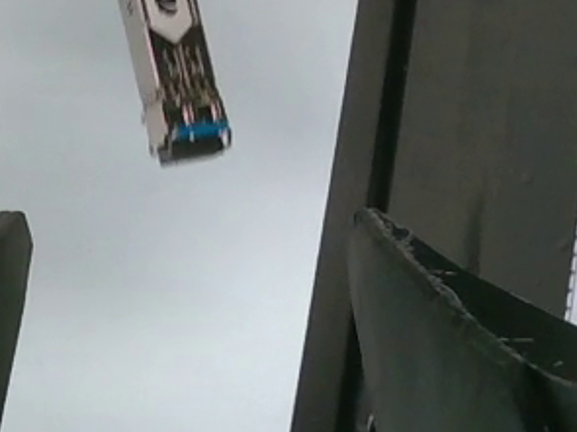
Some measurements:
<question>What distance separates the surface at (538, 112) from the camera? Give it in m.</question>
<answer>Approx. 0.475 m</answer>
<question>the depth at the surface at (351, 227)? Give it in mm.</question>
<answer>Approx. 459 mm</answer>
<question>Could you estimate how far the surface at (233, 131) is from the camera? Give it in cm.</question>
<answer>Approx. 44.3 cm</answer>
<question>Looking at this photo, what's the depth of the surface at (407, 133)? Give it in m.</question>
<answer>Approx. 0.461 m</answer>
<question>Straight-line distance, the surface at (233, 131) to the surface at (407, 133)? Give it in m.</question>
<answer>Approx. 0.104 m</answer>
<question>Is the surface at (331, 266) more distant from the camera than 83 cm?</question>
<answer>No</answer>
